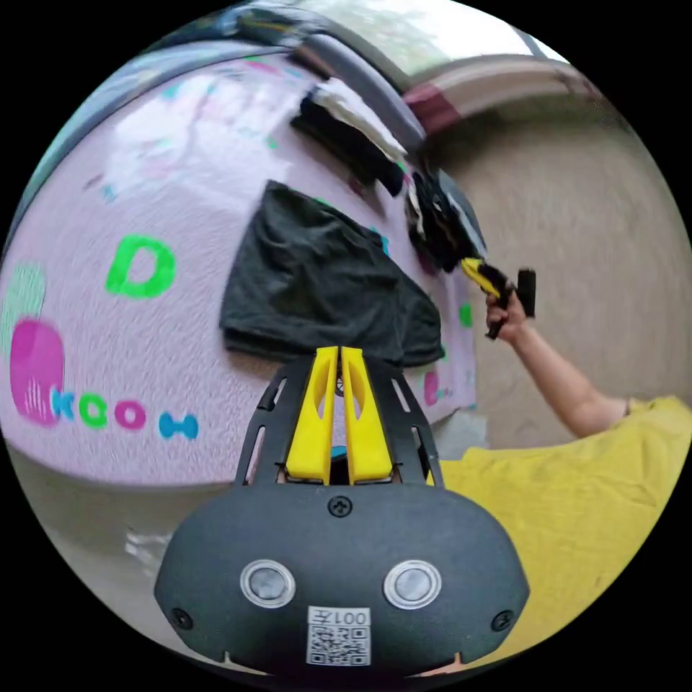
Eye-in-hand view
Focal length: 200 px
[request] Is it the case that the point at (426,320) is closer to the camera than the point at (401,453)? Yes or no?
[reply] No
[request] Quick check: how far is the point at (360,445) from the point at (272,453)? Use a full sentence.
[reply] The actual distance between the point at (360,445) and the point at (272,453) is close to 3 cm.
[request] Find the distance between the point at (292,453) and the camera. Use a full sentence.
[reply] The camera depth at the point at (292,453) is 7 cm.
